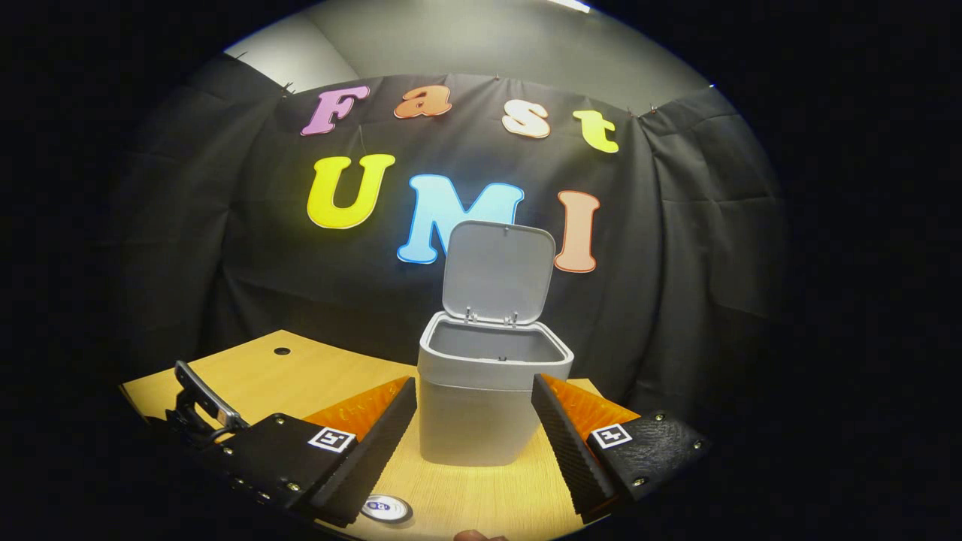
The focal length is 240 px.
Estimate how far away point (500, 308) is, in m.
0.444
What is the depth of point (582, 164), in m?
0.697
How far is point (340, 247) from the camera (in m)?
0.653
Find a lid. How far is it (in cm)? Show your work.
Position in the image: (499, 265)
Edge pixels: (446, 266), (549, 279)
Size in the image = √((549 - 446)² + (279 - 266)²) = 104 px
Actual size ≈ 19.2 cm
Distance = focal length × actual size / size in the image = 240 × 19.2 / 104 = 44.3 cm
